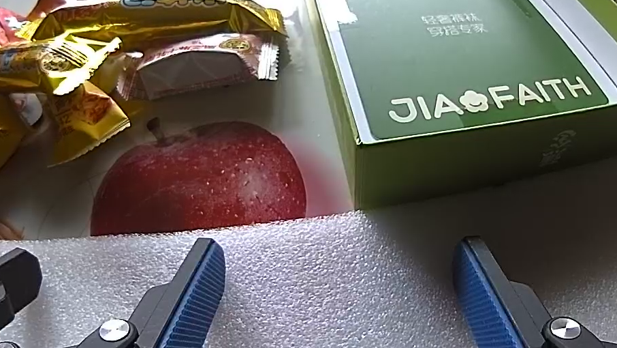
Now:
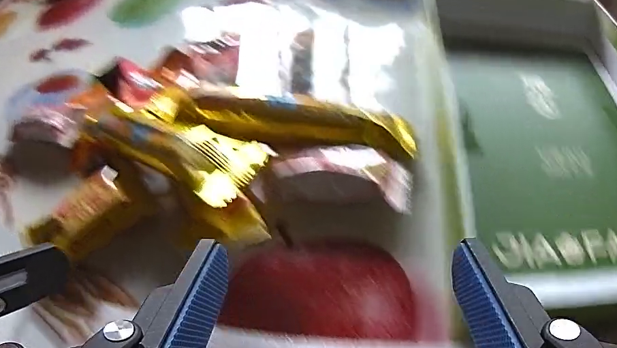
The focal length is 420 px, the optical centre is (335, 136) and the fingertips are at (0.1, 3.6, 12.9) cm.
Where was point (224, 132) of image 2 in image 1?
[84, 37]
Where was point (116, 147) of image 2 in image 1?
out of view
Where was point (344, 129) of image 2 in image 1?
[208, 21]
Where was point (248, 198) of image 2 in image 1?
[111, 96]
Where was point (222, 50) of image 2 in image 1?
out of view
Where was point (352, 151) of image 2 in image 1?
[215, 36]
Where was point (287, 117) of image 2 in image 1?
[147, 15]
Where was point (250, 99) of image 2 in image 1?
[107, 3]
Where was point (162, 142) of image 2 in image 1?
[25, 57]
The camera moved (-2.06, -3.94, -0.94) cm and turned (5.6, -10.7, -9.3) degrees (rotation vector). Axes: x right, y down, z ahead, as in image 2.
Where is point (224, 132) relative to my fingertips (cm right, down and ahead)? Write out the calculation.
In image 1: (84, 37)
Lens distortion: too large to triangulate
Depth by eye ≈ 19.6 cm
Right of the camera = (x - centre x) × depth / focal length = (224 - 335) × 19.6 / 420 = -5.2 cm
Down from the camera = (y - centre y) × depth / focal length = (132 - 136) × 19.6 / 420 = -0.2 cm
Offset = (right, down, depth) - fingertips = (-5.2, -0.2, 19.6) - (0.1, 3.6, 12.9) = (-5.3, -3.8, 6.7) cm
Between the fingers? no
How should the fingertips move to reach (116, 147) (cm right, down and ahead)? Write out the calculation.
In image 1: out of view, so can't triangulate
Depth by eye ≈ 19.4 cm
Right of the camera ≈ -11.2 cm
Down from the camera ≈ 0.6 cm
Offset = (right, down, depth) - fingertips = (-11.2, 0.6, 19.4) - (0.1, 3.6, 12.9) = (-11.3, -3.0, 6.5) cm
Between the fingers? no
